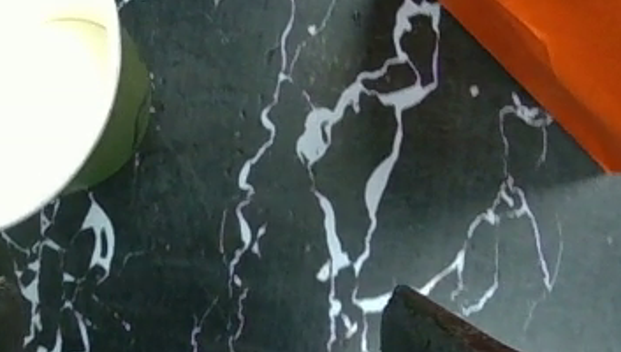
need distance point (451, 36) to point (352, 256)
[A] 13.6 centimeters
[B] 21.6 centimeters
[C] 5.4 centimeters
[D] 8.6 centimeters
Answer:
D
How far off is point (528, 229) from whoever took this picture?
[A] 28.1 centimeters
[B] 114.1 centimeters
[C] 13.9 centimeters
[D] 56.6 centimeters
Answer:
A
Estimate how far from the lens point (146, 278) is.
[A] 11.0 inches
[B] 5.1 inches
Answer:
A
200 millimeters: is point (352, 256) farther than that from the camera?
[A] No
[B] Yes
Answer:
B
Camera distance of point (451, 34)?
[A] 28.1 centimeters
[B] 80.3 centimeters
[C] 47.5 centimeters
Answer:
A
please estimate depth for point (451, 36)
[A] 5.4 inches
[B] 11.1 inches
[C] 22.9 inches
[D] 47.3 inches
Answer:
B
